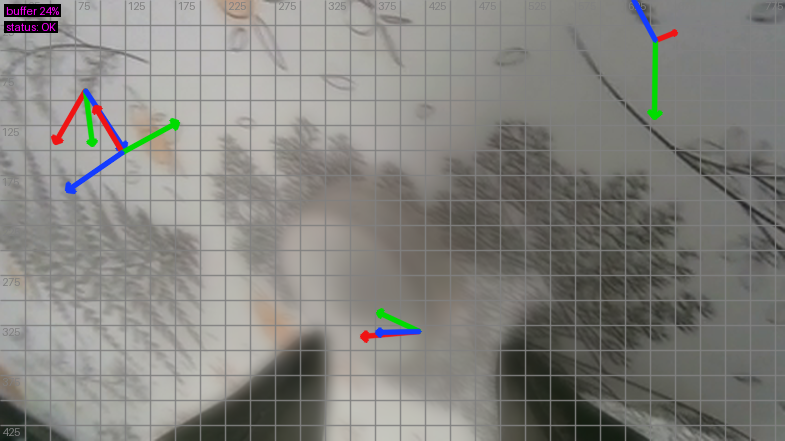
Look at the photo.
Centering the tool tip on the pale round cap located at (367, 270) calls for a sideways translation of 0.9 cm to the left.
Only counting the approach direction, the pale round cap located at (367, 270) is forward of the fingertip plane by 1.4 cm.
